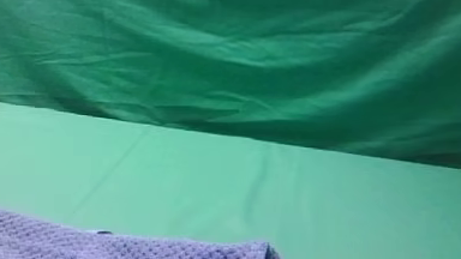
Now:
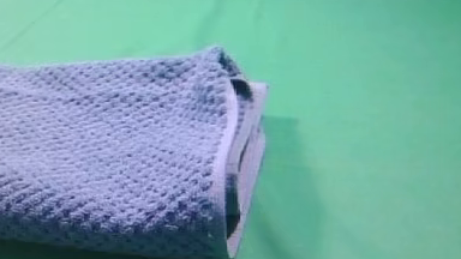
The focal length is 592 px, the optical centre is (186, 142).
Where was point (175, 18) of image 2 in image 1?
[226, 180]
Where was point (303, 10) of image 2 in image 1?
[337, 181]
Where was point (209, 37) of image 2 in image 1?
[255, 204]
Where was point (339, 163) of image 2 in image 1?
out of view
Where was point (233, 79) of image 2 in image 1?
out of view
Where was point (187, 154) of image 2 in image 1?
out of view
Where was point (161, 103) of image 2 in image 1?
out of view
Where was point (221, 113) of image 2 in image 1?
out of view
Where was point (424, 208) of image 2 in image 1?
out of view
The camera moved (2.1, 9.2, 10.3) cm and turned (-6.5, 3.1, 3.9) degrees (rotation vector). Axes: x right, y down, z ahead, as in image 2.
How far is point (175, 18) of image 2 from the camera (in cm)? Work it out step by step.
In image 1: (226, 180)
Lens distortion: small
Corrected for the turn = (226, 180) rotated by (6.5, -3.1, -3.9) degrees = (194, 111)
Parallax in y = 111 − 18 = 93 px
Pixels from centre = 111 − 142 = -31 px
Depth = (focal length × move down − pixels from centre × move ahead) / parallax = (592 × 9.2 − (-31) × 10.3) / 93 = (5446.4 − (-319.3)) / 93 = 5765.7 / 93 = 62.0 cm
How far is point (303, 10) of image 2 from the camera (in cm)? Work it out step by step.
In image 1: (337, 181)
Lens distortion: small
Corrected for the turn = (337, 181) rotated by (6.5, -3.1, -3.9) degrees = (303, 105)
Parallax in y = 105 − 10 = 95 px
Pixels from centre = 105 − 142 = -37 px
Depth = (focal length × move down − pixels from centre × move ahead) / parallax = (592 × 9.2 − (-37) × 10.3) / 95 = (5446.4 − (-381.1)) / 95 = 5827.5 / 95 = 61.3 cm
